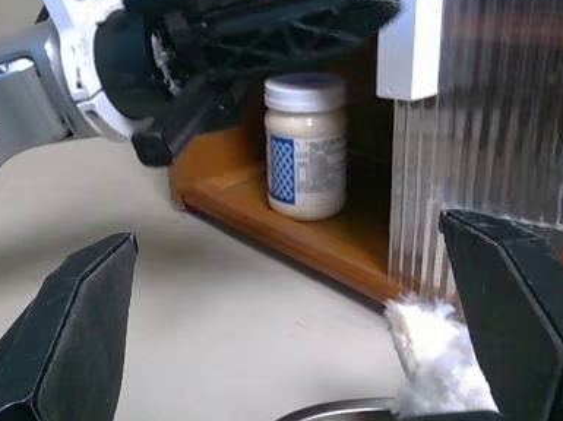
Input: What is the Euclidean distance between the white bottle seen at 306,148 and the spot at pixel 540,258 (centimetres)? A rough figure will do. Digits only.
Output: 28
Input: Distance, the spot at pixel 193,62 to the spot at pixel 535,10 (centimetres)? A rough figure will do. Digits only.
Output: 13
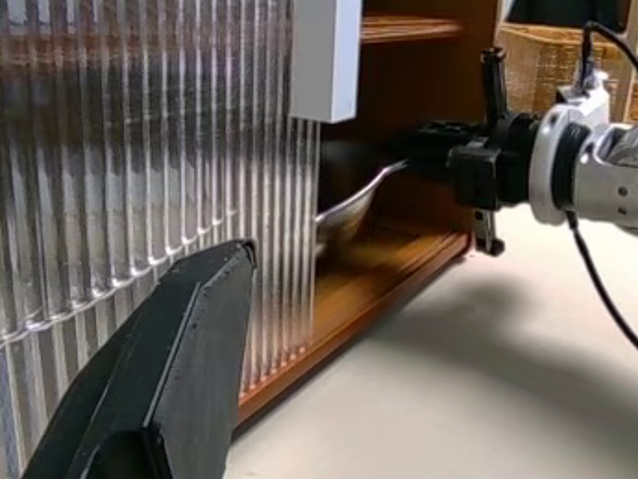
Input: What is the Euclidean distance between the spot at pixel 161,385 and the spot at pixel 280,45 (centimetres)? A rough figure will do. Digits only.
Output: 23
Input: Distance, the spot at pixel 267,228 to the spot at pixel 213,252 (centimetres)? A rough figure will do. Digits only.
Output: 20
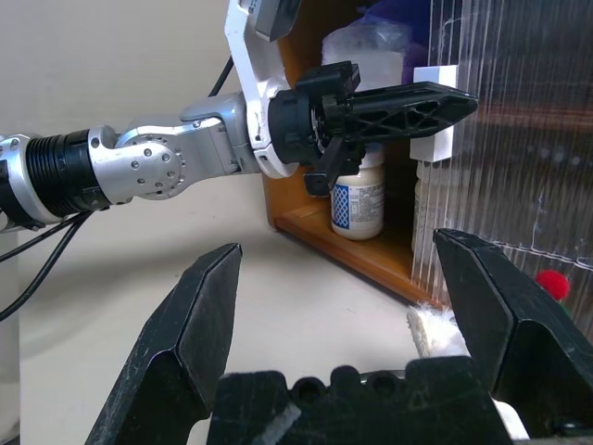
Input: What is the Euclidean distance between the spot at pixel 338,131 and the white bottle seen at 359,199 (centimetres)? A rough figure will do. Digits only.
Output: 14
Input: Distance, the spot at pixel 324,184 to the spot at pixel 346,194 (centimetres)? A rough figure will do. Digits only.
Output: 16
